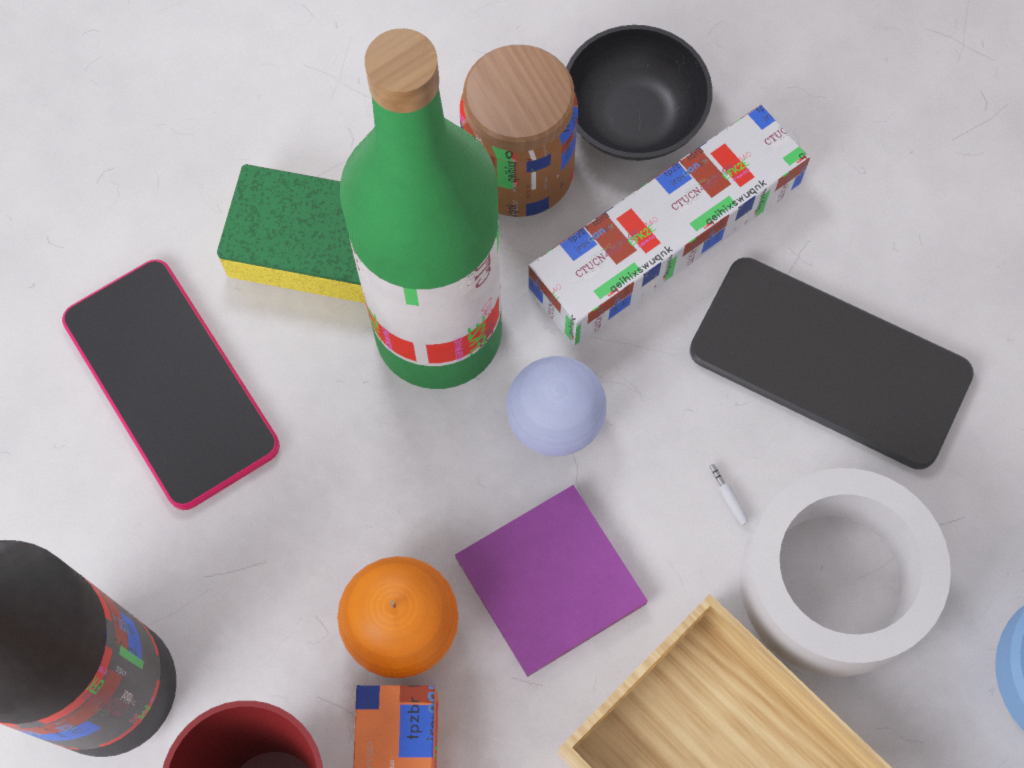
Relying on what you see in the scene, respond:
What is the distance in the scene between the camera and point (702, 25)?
974 mm

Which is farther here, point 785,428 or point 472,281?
point 785,428

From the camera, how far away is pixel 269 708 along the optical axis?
733 mm

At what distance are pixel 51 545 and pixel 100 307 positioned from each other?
0.472ft

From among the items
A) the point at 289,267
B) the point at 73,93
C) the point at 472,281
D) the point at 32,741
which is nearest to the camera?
the point at 472,281

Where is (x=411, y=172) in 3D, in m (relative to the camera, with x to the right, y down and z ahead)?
(-0.045, -0.094, 0.679)

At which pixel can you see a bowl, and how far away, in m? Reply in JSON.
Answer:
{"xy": [639, 92], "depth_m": 0.953}

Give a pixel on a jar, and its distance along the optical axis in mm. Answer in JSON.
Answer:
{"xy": [523, 125], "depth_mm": 841}

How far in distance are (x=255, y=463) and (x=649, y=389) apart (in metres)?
0.23

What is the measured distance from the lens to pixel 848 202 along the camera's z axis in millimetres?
932

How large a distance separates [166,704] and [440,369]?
0.775ft

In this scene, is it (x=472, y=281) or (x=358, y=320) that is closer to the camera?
(x=472, y=281)

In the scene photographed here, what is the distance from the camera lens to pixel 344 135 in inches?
37.36

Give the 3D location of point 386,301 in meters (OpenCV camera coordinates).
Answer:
(-0.064, -0.042, 0.781)

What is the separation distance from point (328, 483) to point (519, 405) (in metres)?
0.12

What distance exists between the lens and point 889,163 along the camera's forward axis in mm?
941

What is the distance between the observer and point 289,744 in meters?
0.79

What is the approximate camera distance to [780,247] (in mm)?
922

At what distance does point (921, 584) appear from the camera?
0.80 meters
